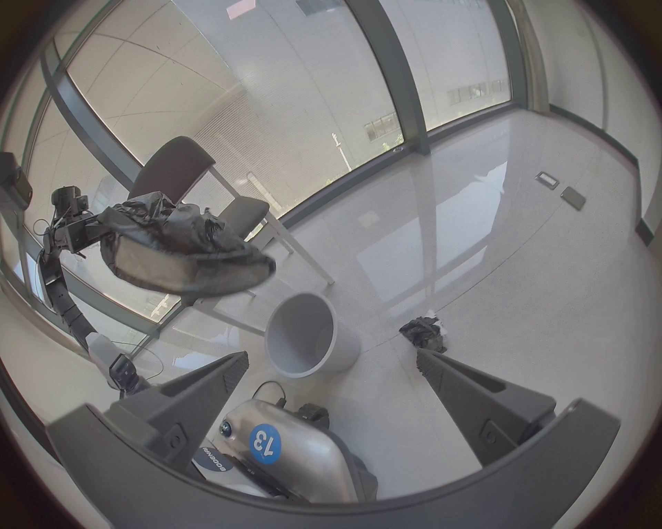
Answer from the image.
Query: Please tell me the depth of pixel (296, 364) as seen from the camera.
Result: About 48.1 cm from the camera.
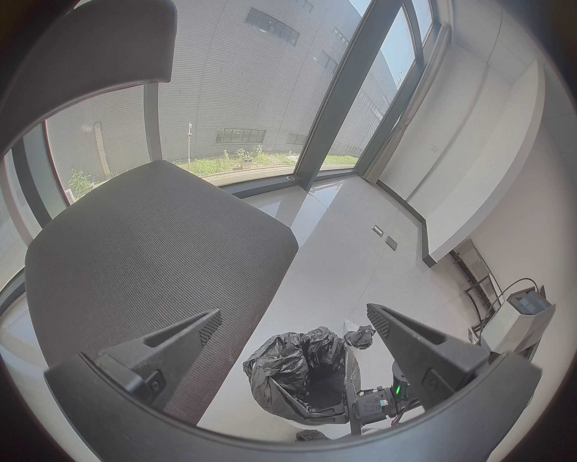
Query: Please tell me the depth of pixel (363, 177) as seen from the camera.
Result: About 225.1 cm from the camera.
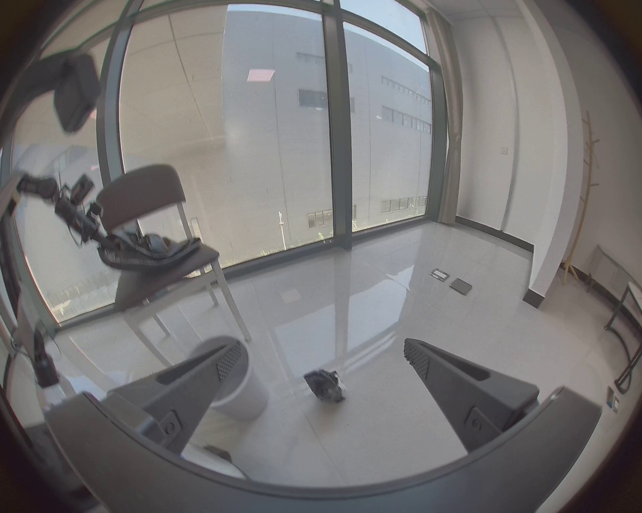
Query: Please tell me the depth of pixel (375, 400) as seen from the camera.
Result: About 46.0 cm from the camera.
